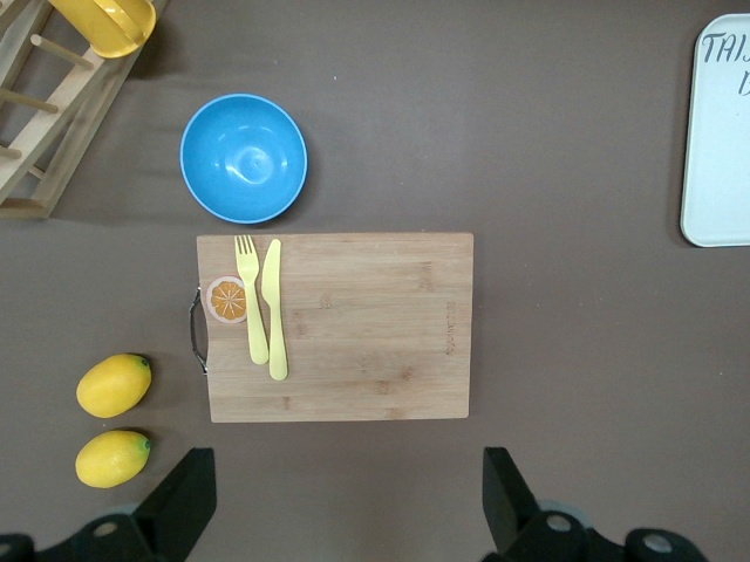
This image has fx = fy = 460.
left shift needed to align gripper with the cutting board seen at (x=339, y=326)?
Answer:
Yes.
